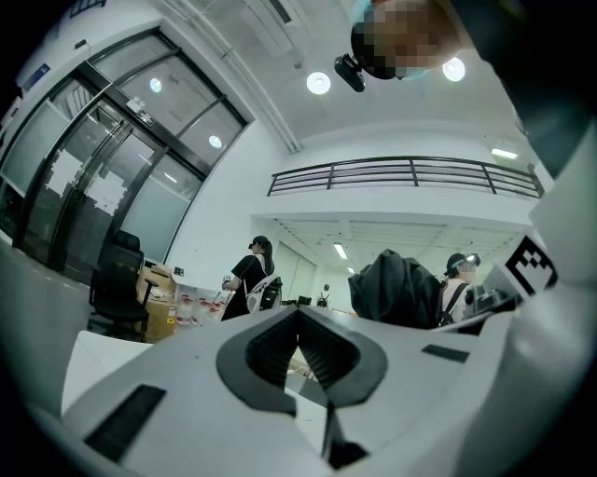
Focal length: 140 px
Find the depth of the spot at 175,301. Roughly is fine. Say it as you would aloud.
four feet
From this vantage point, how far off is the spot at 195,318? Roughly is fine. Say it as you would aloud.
five feet
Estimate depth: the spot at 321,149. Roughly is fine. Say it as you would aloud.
eleven feet
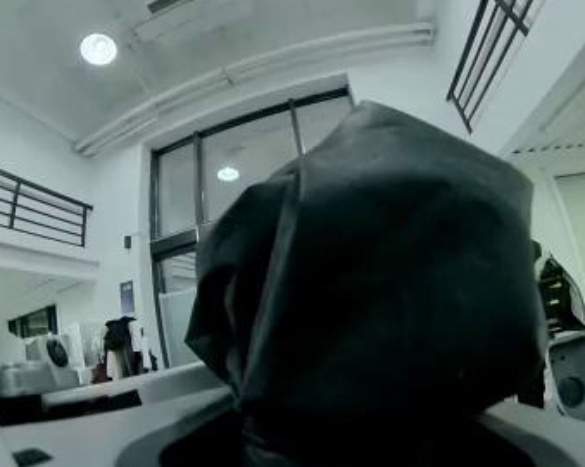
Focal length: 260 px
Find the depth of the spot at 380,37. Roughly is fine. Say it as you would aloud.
eleven feet
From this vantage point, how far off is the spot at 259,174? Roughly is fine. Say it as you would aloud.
thirteen feet
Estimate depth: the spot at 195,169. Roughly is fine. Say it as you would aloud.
fourteen feet
